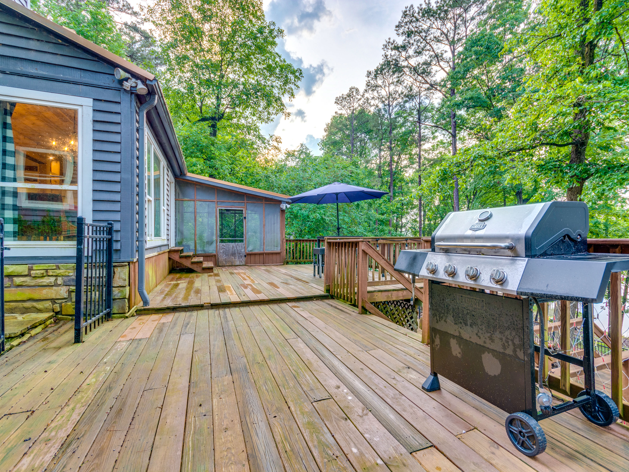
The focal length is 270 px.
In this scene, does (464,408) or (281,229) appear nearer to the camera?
(464,408)

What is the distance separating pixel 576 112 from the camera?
5.75 meters

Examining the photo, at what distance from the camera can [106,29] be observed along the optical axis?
11.7 meters

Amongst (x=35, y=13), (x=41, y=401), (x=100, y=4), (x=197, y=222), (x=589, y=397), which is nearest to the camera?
(x=589, y=397)

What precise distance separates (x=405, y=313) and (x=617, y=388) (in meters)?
3.57

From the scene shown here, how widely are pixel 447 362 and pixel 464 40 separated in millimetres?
14330

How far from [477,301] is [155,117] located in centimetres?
498

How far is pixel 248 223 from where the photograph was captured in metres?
9.00

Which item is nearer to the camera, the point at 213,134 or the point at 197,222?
the point at 197,222

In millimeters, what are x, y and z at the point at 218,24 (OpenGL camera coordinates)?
(-4520, 10096, -13125)

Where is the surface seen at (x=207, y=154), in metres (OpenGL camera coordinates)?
(-4.80, 3.70, -12.54)

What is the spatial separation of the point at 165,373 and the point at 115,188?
2.51 metres

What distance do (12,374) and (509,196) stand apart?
1659 centimetres

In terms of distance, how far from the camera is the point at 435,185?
28.8ft

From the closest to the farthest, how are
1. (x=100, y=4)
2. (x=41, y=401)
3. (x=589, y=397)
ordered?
1. (x=589, y=397)
2. (x=41, y=401)
3. (x=100, y=4)

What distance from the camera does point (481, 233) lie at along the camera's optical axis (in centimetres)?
136

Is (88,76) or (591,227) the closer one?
(88,76)

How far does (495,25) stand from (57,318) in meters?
15.3

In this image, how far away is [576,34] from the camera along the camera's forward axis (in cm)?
572

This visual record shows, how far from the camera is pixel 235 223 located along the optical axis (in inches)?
350

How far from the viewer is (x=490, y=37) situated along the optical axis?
10.1 metres

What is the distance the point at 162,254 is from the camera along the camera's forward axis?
5934 mm

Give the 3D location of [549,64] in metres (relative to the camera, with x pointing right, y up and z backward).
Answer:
(6.01, 4.37, -6.60)
